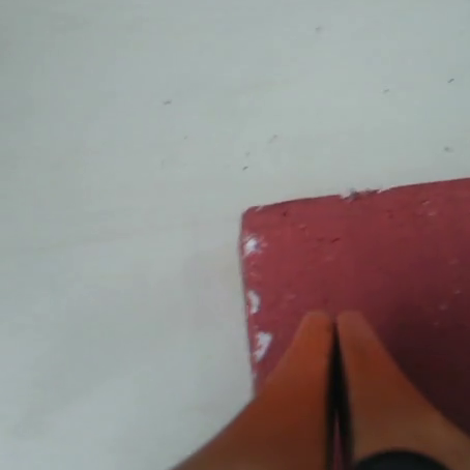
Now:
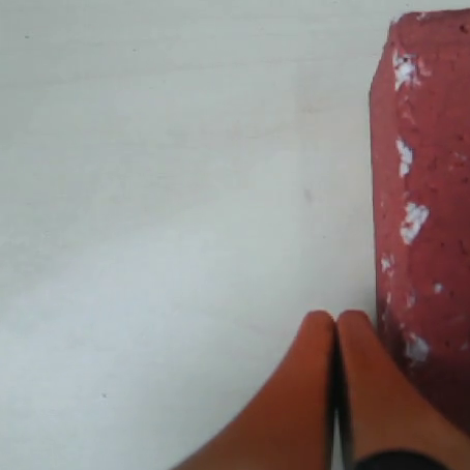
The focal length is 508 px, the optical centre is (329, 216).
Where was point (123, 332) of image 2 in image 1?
[164, 425]
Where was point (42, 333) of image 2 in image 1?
[100, 432]
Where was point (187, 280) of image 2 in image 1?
[211, 379]
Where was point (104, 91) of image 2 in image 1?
[143, 242]
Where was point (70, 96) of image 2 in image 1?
[118, 247]
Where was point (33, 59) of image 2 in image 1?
[88, 221]
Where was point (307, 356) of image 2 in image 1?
on the gripper
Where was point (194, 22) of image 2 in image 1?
[207, 190]
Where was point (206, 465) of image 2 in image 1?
on the gripper
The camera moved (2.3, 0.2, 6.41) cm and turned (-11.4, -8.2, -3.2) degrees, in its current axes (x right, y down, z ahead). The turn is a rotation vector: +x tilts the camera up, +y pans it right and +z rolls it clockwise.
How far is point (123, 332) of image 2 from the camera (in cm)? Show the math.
Match in image 1: (164, 425)
Lens distortion: small
Corrected for the turn = (164, 425) rotated by (11.4, 8.2, 3.2) degrees = (241, 303)
Parallax in x = 241 − 123 = 118 px
Pixels from centre = 241 − 329 = -88 px
Depth = (focal length × move right − pixels from centre × move ahead) / parallax = (508 × 2.3 − (-88) × 6.41) / 118 = (1168.4 − (-564.08)) / 118 = 1732.48 / 118 = 14.7 cm
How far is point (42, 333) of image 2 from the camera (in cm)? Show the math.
Match in image 1: (100, 432)
Lens distortion: too large to triangulate
Depth by eye ≈ 14.6 cm
